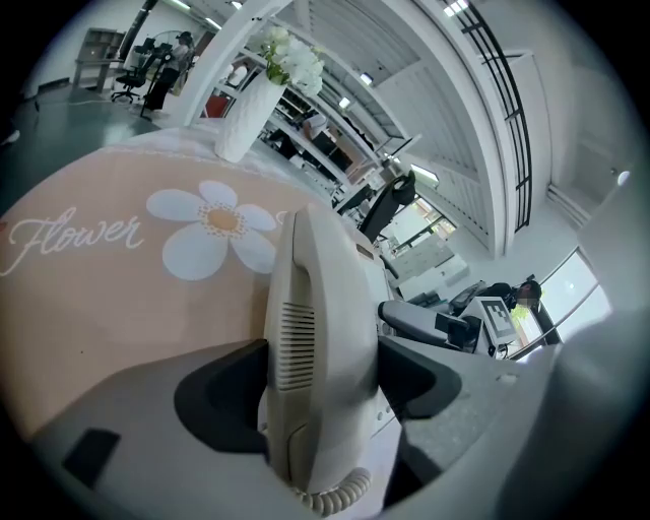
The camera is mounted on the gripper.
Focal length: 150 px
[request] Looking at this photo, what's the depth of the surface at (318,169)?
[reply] 2.139 m
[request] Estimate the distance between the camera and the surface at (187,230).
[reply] 0.129 m
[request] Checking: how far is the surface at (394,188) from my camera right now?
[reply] 0.717 m
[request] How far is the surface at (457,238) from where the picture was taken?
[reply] 3.106 m
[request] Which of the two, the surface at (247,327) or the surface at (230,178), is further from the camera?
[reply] the surface at (230,178)
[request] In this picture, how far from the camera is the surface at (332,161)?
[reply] 1.853 m
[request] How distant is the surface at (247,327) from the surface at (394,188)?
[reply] 0.859 m
